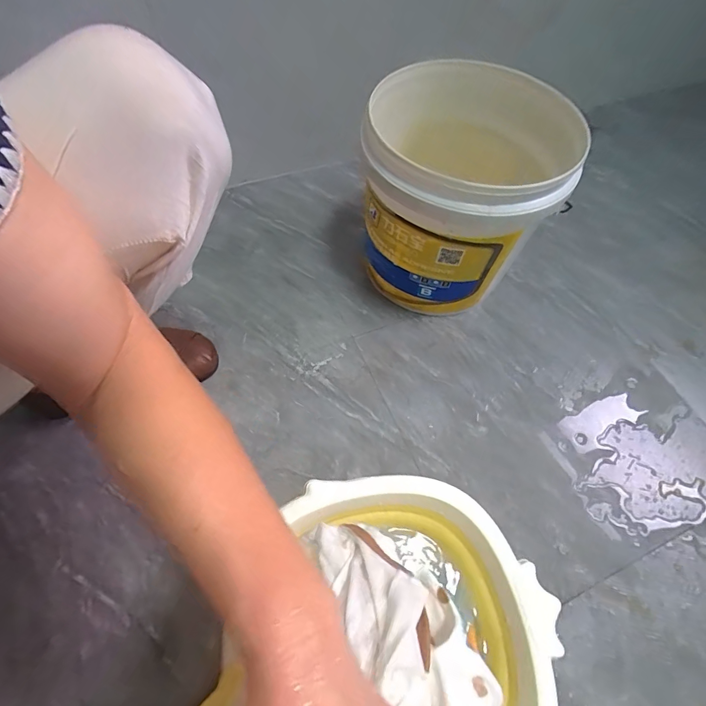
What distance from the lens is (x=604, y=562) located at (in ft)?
1.506

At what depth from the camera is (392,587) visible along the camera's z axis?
27.6cm

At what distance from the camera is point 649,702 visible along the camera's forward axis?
1.290 feet

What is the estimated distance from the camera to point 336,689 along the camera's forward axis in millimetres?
166

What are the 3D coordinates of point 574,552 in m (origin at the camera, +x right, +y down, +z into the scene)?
(0.260, 0.234, 0.462)

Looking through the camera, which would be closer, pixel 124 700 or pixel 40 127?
pixel 40 127

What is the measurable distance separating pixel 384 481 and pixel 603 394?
1.183ft

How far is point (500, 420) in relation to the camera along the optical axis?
0.535 meters

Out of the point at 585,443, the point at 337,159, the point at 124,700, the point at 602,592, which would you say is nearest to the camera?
the point at 124,700

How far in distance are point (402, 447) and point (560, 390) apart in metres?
0.245

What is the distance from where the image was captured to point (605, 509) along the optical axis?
0.488m

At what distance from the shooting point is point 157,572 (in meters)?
0.429

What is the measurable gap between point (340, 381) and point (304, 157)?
0.470 meters

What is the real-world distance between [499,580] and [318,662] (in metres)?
0.260

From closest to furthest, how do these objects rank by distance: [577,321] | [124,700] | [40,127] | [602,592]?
[40,127] < [124,700] < [602,592] < [577,321]

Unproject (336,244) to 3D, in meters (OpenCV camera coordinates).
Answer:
(-0.029, -0.188, 0.681)

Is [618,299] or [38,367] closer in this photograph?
[38,367]

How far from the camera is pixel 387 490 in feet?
1.313

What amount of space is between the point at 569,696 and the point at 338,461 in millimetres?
329

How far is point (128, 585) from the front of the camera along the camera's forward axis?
42.2 cm

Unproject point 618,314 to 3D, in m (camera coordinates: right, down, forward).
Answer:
(0.422, -0.060, 0.624)

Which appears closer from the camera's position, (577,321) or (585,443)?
(585,443)

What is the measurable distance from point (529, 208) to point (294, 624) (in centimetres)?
43.2
